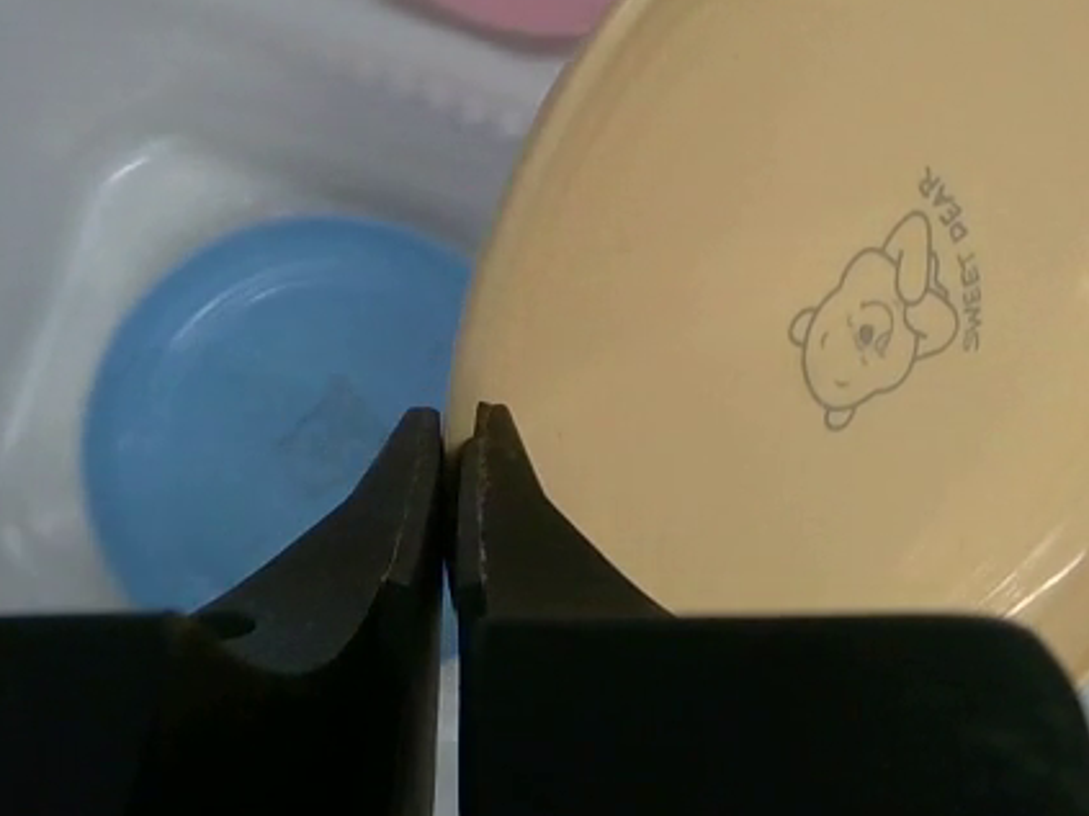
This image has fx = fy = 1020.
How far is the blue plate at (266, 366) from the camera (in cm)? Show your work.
Actual size: about 17.9 cm
Edges: (98, 540), (413, 232)
Size in the image = sqrt((413 - 98)^2 + (540 - 232)^2) = 441 px
Depth = focal length * actual size / size in the image = 1020 * 17.9 / 441 = 41.4 cm
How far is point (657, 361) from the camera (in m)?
0.162
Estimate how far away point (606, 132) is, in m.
0.145
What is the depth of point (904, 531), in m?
0.196
